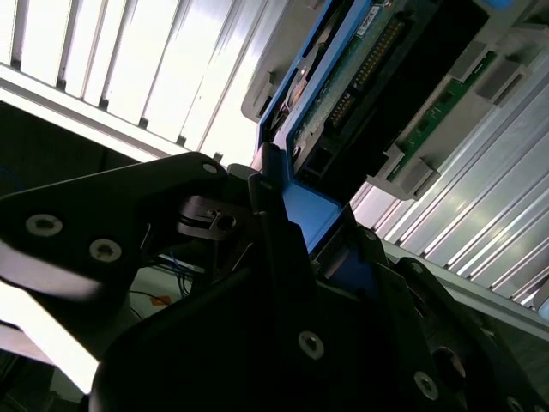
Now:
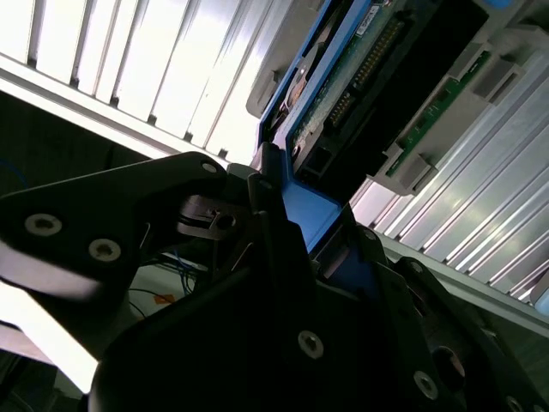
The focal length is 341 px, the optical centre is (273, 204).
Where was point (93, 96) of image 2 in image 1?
[82, 99]
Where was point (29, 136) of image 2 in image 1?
[22, 137]
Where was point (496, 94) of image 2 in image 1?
[501, 96]
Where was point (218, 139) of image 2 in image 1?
[212, 143]
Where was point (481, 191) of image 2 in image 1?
[485, 194]
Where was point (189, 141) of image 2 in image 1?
[182, 145]
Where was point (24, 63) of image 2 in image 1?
[8, 65]
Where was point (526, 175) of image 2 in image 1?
[530, 178]
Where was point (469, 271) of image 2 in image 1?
[471, 276]
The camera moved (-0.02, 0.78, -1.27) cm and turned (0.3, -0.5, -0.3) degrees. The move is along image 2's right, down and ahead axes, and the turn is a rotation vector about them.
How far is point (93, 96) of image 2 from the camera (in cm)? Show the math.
In image 1: (82, 99)
Lens distortion: small
With the camera's turn undone = (82, 99) rotated by (-0.3, 0.5, 0.3) degrees = (87, 100)
Parallax in x = 87 − 93 = -6 px, too small to triangulate
Estimated depth ≈ 34.0 cm
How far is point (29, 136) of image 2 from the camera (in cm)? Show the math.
In image 1: (22, 137)
Lens distortion: small
With the camera's turn undone = (22, 137) rotated by (-0.3, 0.5, 0.3) degrees = (27, 138)
Parallax in x = 27 − 29 = -2 px, too small to triangulate
Estimated depth ≈ 122.9 cm
